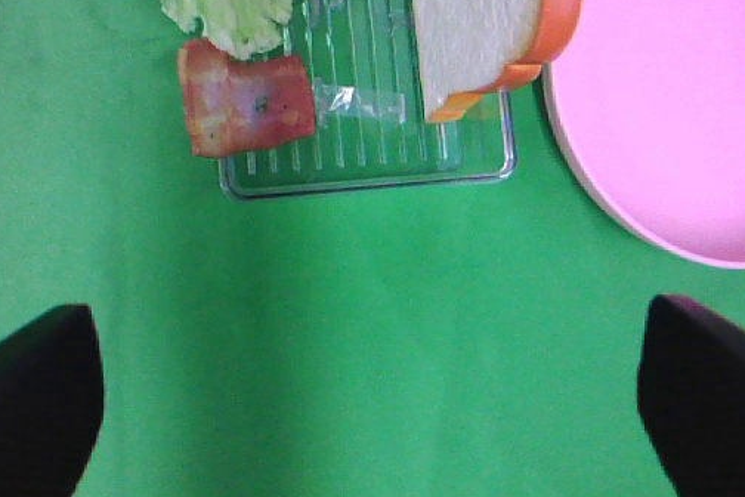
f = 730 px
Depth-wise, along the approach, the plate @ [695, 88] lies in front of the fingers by 30.1 cm.
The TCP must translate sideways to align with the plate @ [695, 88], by 19.0 cm to the right.
